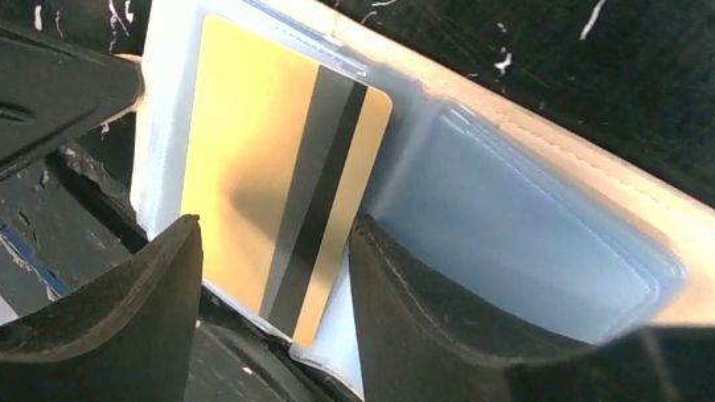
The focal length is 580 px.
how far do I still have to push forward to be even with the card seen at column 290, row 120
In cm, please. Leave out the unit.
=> 2.0
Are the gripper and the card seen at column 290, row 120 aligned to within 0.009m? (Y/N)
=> N
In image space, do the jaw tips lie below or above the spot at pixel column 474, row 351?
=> above
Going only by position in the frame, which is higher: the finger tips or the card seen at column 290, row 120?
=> the card seen at column 290, row 120
